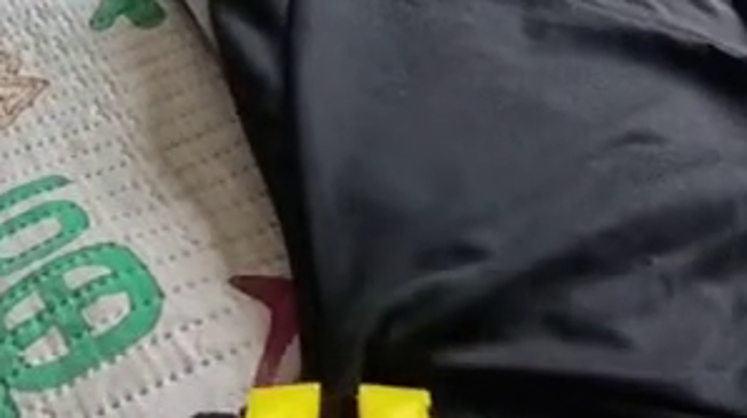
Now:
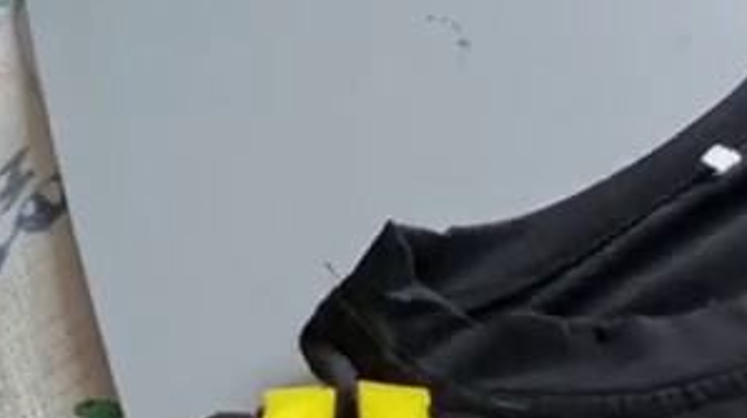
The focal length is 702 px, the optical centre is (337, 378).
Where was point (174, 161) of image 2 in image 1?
out of view
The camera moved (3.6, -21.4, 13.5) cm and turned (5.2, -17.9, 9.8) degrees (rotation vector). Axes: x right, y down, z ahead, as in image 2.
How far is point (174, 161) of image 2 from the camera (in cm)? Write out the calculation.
In image 1: out of view, so can't triangulate
Depth by eye ≈ 31.6 cm
